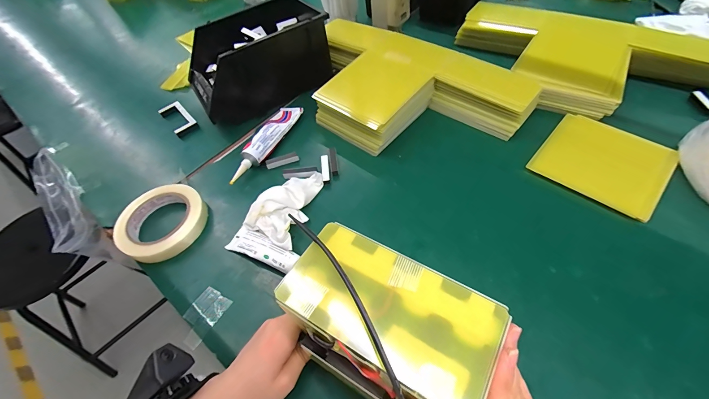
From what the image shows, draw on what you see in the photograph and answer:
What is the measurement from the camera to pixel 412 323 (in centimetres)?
19.1

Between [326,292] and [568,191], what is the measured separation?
36.7 centimetres

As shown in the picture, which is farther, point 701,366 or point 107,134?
point 107,134

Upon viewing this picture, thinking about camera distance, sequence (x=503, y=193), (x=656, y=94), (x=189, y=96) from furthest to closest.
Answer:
(x=189, y=96), (x=656, y=94), (x=503, y=193)

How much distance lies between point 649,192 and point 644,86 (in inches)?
9.78

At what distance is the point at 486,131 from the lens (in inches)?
18.96

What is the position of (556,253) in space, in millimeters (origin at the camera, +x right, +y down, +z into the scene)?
(235, 63, 354)

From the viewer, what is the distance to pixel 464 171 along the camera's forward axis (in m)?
0.438

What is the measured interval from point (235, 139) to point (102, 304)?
3.622ft

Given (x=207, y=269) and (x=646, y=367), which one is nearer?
(x=646, y=367)

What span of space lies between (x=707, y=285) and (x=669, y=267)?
0.109 ft

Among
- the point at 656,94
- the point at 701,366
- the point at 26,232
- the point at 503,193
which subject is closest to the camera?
the point at 701,366

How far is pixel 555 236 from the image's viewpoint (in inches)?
14.40

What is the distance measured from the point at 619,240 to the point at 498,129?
213 millimetres

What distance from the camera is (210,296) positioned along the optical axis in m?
0.364

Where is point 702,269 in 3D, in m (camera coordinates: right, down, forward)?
(0.372, 0.074, 0.325)

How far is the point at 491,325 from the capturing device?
7.36 inches

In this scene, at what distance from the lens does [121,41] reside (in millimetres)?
851

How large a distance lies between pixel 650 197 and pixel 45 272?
1.176 m

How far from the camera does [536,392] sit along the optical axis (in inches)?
10.94

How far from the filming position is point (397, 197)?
1.432 ft

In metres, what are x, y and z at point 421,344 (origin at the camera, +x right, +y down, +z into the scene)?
(0.041, 0.087, 0.183)

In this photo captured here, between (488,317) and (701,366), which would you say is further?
(701,366)
